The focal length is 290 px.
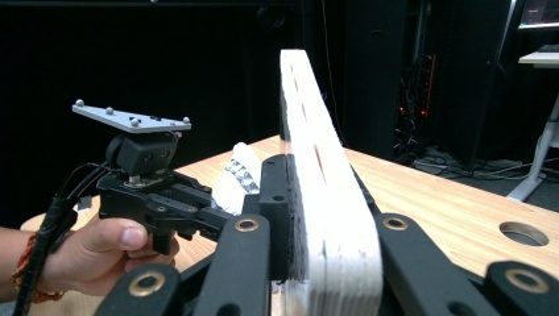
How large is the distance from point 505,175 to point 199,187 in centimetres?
190.2

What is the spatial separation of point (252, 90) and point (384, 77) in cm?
70.0

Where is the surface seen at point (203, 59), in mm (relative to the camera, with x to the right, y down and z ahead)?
(-332, -432, 1259)

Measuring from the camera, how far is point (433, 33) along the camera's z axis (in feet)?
5.711

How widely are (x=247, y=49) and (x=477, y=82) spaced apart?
45.68 inches

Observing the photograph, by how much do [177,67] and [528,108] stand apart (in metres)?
1.831

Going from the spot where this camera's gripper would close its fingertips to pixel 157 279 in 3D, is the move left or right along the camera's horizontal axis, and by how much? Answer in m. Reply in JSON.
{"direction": "left", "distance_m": 0.033}

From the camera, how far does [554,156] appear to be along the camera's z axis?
1.561 meters

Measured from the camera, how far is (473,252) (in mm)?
345

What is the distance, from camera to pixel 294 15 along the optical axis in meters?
1.449

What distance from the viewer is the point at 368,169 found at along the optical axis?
554 mm

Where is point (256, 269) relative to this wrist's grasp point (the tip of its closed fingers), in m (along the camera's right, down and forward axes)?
(-0.013, 0.015, -0.056)

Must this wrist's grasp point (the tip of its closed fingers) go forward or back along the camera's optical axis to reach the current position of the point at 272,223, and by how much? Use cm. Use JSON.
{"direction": "back", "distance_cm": 3.4}

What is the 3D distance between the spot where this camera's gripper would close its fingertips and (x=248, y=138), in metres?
1.406

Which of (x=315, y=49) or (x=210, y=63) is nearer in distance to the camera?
(x=210, y=63)

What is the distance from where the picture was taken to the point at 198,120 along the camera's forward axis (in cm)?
130.9

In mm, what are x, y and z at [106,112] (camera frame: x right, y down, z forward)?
(-138, -36, 228)

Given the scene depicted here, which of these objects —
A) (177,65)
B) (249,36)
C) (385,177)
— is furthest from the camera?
(249,36)

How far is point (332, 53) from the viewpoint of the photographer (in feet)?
5.082

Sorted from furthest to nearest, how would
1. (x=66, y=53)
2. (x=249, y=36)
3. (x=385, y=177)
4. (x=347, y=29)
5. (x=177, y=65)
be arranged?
(x=347, y=29) > (x=249, y=36) > (x=177, y=65) > (x=66, y=53) > (x=385, y=177)

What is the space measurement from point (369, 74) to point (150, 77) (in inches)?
43.15

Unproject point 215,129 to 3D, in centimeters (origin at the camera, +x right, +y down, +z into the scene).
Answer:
(-30.4, -13.5, 137.5)

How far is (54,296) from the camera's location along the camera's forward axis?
26.4cm

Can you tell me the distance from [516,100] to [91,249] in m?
2.027

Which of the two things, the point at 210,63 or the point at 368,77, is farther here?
the point at 368,77

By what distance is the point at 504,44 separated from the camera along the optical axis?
133.5 cm

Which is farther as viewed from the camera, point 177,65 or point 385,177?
point 177,65
